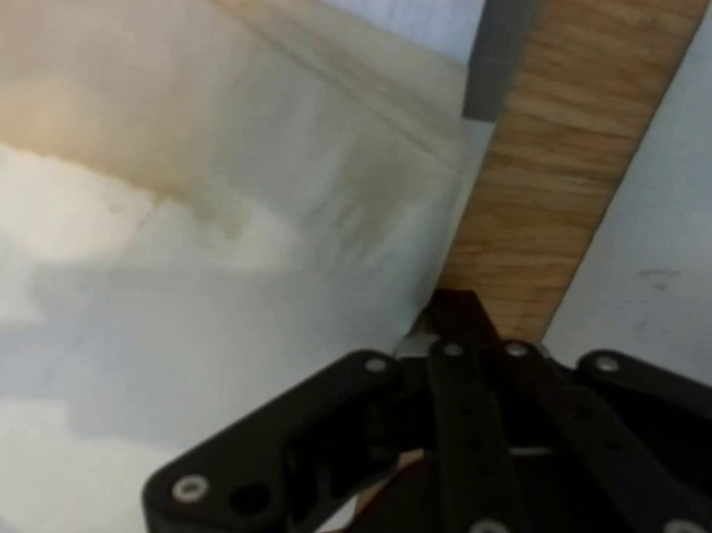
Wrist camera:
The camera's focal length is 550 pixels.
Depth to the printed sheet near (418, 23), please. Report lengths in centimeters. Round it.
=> approximately 12 cm
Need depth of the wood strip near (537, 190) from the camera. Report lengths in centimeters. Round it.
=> approximately 16 cm
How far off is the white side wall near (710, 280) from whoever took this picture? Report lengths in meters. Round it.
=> approximately 0.15 m
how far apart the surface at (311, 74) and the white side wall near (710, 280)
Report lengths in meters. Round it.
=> approximately 0.12 m
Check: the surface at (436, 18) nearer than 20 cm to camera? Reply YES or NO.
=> YES
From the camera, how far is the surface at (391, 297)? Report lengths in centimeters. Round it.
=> approximately 16 cm
